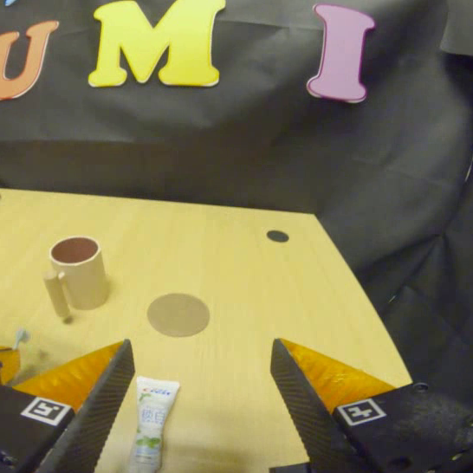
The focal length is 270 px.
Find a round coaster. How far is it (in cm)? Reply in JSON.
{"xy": [177, 309], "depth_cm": 37.4}
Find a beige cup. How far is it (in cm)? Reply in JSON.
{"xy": [77, 285], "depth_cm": 32.7}
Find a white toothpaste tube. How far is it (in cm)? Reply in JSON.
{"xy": [158, 392], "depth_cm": 24.2}
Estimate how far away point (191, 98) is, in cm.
58.3
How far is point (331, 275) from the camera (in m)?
0.477
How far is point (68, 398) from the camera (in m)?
0.074
